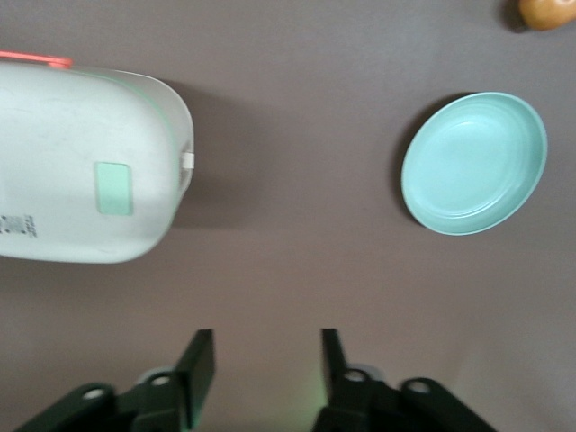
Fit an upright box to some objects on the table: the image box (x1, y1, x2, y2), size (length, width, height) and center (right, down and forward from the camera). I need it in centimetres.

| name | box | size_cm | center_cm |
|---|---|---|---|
| light turquoise plate | [401, 93, 547, 235] | [19.5, 19.2, 2.0] | [25.4, -6.6, 47.7] |

